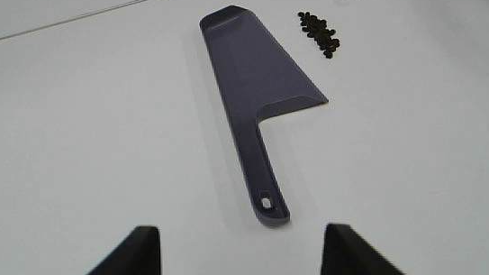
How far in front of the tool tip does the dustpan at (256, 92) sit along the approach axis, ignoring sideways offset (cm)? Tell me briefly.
40.9 centimeters along the approach axis.
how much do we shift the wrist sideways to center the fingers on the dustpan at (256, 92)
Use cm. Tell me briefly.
Should be 2.5 centimeters to the right.
